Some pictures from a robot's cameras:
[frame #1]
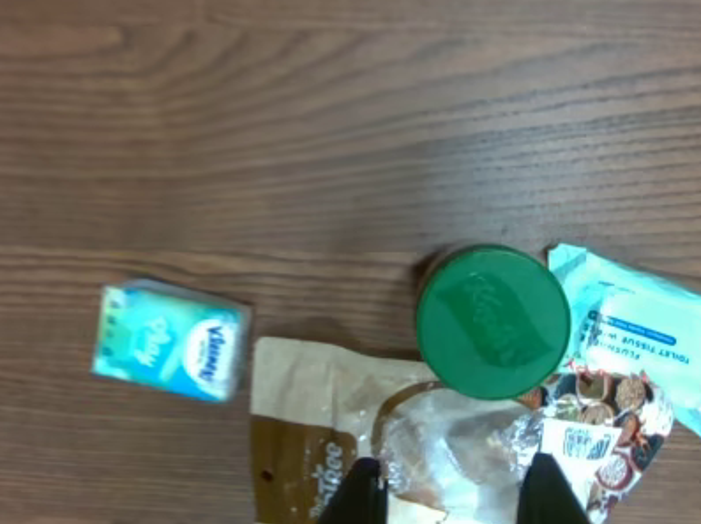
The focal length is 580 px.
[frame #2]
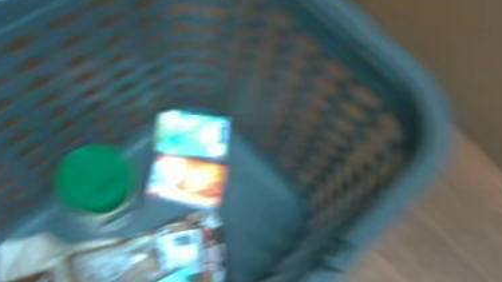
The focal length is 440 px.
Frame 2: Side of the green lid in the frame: left.
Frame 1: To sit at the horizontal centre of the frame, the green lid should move left.
